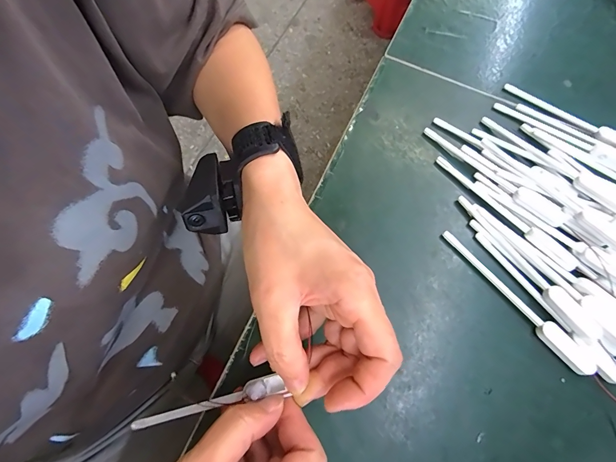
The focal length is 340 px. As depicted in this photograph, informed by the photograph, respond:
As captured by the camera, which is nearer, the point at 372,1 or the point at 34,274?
the point at 34,274

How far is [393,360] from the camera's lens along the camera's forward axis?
17.2 centimetres

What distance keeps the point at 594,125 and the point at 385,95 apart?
0.212 meters

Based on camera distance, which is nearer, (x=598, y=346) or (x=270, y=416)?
(x=270, y=416)

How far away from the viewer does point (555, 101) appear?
0.355 meters

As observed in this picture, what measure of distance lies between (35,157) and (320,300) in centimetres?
17.6

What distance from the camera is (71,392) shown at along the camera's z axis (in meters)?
0.254

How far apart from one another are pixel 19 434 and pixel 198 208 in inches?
7.89

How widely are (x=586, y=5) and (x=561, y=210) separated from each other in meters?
0.321

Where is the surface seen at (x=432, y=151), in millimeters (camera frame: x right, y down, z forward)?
(120, -77, 329)

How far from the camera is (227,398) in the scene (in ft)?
0.721

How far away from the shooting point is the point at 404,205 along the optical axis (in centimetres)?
31.1

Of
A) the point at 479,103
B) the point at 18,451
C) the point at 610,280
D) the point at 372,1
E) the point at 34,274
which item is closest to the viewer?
the point at 34,274

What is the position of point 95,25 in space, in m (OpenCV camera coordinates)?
(-0.132, -0.127, 0.211)

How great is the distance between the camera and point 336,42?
4.403 ft

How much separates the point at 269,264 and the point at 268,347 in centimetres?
4.6

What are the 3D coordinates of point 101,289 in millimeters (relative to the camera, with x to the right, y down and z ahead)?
(-149, 42, 244)

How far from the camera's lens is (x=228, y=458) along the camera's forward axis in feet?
0.547

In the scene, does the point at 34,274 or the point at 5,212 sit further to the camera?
the point at 34,274

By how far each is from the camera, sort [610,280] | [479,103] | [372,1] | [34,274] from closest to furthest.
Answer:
[34,274]
[610,280]
[479,103]
[372,1]

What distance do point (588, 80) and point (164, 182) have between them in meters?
0.461

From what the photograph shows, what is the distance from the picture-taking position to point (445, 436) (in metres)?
0.241

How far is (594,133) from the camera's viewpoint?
1.111 ft
